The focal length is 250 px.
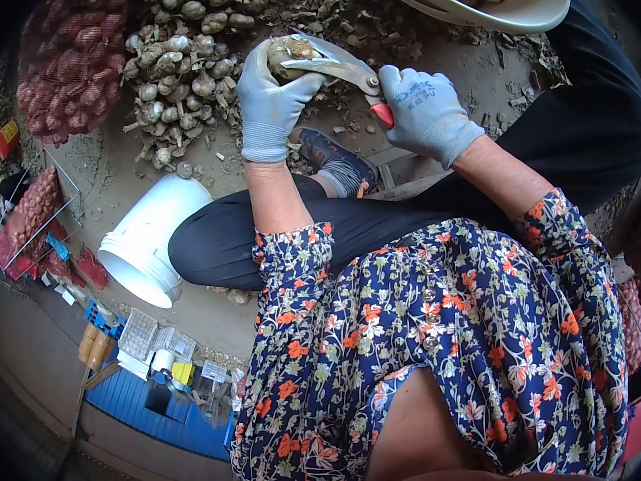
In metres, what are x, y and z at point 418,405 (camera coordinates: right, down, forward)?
(0.074, 0.124, 0.145)

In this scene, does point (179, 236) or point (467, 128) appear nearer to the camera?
point (467, 128)

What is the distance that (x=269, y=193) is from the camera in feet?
0.91

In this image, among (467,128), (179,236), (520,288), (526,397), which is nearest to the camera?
(526,397)

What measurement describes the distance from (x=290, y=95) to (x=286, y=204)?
0.13 m

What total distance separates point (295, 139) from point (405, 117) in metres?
0.38

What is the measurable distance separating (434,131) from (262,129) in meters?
0.18

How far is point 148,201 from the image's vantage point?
62.2cm

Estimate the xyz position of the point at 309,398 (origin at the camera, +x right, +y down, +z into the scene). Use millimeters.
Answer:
(-9, 126, 168)

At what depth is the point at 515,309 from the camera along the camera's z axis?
146 millimetres

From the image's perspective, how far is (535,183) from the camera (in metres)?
0.18

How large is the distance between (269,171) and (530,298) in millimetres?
295

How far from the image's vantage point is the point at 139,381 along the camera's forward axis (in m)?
4.70

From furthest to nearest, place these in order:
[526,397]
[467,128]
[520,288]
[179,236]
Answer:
[179,236] > [467,128] > [520,288] > [526,397]

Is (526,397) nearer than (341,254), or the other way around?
(526,397)

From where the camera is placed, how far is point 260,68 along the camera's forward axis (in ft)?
0.66

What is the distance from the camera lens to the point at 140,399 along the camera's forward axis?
468.2cm

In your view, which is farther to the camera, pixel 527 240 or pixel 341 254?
pixel 341 254

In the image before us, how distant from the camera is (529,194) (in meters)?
0.19

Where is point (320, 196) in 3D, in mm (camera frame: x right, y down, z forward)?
(0, -87, 482)

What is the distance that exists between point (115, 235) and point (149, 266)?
153mm

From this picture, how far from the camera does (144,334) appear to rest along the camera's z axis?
7.812 ft

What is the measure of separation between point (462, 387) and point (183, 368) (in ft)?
20.43
